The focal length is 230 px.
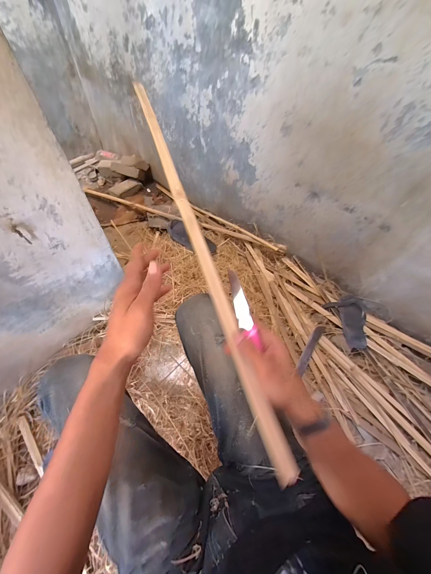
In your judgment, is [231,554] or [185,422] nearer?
[231,554]

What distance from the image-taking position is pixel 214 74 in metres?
0.91

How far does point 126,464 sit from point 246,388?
24.7cm

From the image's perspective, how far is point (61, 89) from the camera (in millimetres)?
1460

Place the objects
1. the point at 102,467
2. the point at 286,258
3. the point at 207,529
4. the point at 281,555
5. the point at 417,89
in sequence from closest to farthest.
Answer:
1. the point at 102,467
2. the point at 281,555
3. the point at 207,529
4. the point at 417,89
5. the point at 286,258

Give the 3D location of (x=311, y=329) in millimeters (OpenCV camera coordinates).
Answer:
(399, 177, 937)

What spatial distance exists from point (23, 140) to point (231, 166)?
85.4 cm

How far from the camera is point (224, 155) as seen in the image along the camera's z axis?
43.84 inches

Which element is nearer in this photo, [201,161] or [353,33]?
[353,33]

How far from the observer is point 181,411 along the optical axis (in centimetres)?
77.5

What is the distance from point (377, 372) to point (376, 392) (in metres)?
0.08

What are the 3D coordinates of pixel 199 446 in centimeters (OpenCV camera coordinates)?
(-5.0, 50.2, 70.8)

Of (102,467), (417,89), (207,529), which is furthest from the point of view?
(417,89)

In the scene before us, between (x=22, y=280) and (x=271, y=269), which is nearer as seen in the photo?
(x=22, y=280)

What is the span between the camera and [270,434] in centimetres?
29.1

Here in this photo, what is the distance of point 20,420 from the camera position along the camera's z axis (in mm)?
760

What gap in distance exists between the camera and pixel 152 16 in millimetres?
936

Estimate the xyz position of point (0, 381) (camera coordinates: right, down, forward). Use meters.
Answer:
(-0.738, 0.324, 0.772)

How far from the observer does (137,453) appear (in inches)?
15.06

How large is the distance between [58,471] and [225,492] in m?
0.34

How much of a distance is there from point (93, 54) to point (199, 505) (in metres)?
2.08

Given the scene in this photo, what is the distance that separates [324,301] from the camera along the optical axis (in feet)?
3.31

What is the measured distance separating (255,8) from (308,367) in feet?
3.98
